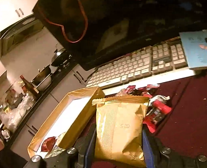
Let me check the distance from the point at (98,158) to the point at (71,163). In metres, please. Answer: Roughly 0.034m
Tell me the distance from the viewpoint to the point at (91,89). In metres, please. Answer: Roughly 0.435m
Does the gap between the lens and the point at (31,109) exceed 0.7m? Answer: Yes
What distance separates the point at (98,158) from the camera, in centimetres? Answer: Roughly 9.1cm
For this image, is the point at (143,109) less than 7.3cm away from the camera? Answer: No
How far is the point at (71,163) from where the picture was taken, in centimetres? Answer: Roughly 6.5cm
